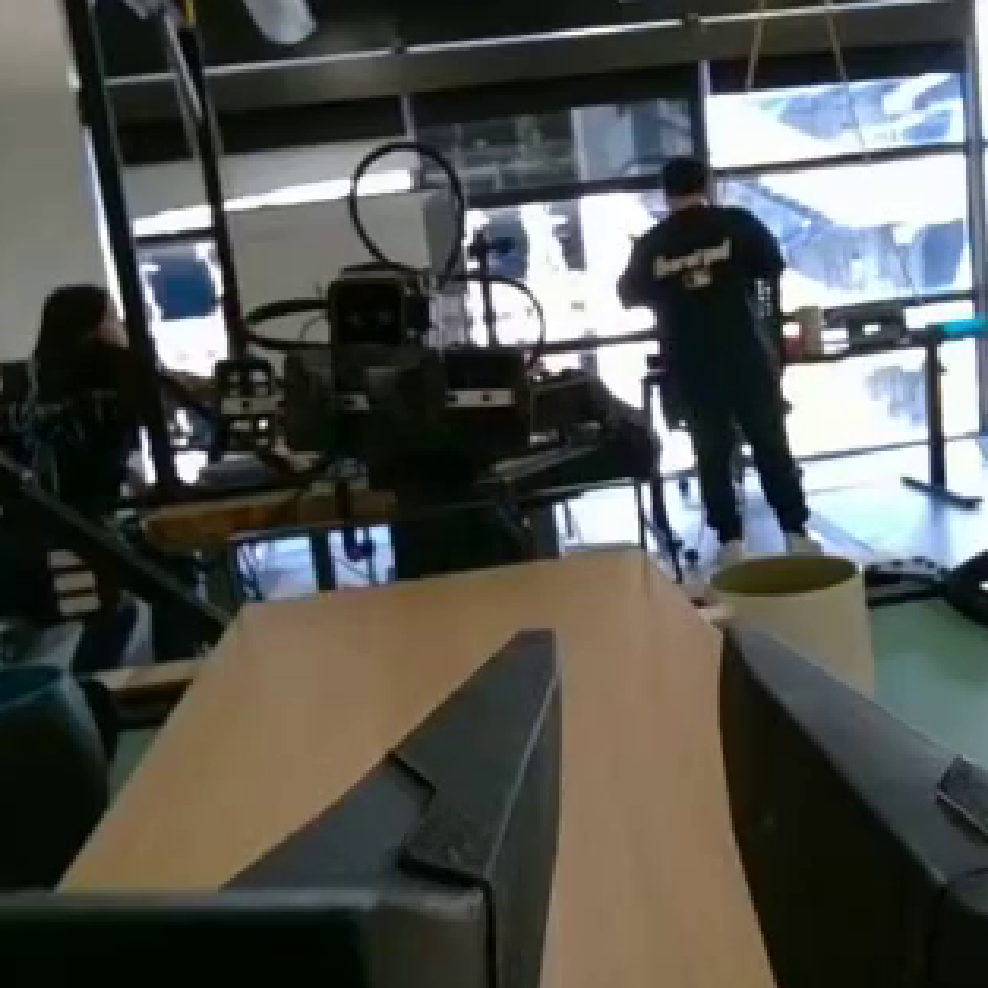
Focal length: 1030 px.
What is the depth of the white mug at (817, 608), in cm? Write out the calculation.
Real size ≈ 9.3 cm
Edge pixels: (728, 565), (868, 632)
Size in the image = √((868 − 728)² + (632 − 565)²) = 155 px
Distance = focal length × real size / size in the image = 1030 × 9.3 / 155 = 61.8 cm
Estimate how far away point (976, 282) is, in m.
3.914
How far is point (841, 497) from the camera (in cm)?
358.4
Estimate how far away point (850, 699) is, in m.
0.088
